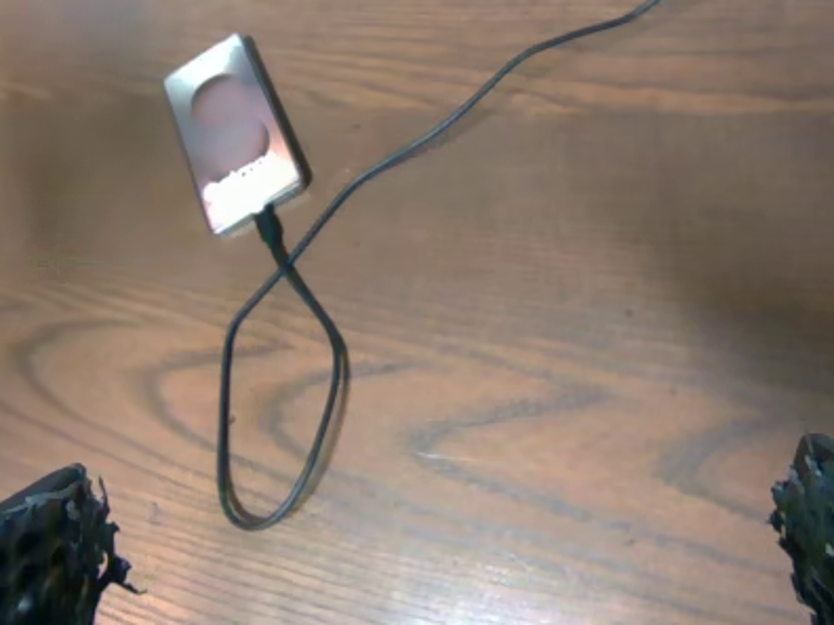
Operator: I'm about to grab the phone. How wide is it?
A) 8 centimeters
B) 5 centimeters
Robot: A) 8 centimeters
Operator: What's the distance from my viewpoint to the phone?
A) 5 centimeters
B) 11 centimeters
C) 23 centimeters
D) 49 centimeters
Robot: D) 49 centimeters
